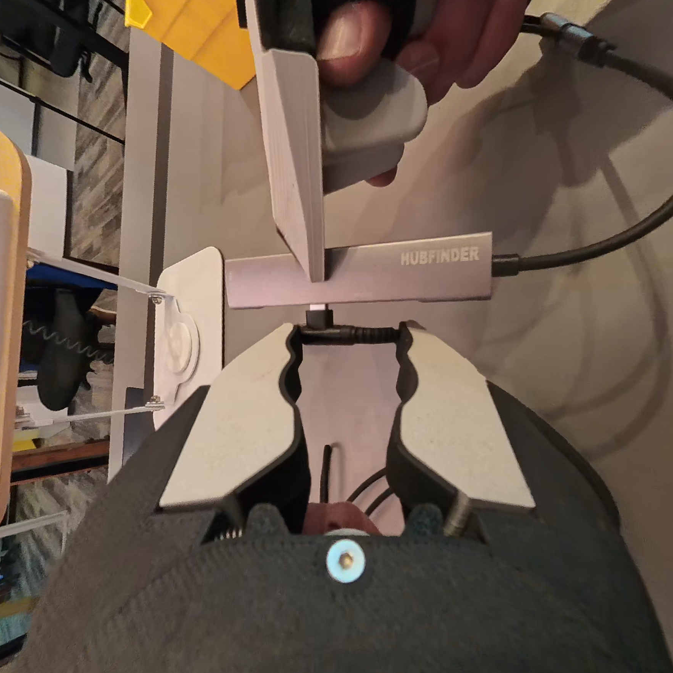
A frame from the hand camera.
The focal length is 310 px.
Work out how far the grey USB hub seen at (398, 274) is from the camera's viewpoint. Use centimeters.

10.8 cm

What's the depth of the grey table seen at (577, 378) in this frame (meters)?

0.143 m

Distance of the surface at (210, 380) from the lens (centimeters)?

34.6 cm

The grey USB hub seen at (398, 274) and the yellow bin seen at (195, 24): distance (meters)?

0.332 m

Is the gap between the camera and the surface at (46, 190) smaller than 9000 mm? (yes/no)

Yes

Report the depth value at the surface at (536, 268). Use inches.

3.9 in

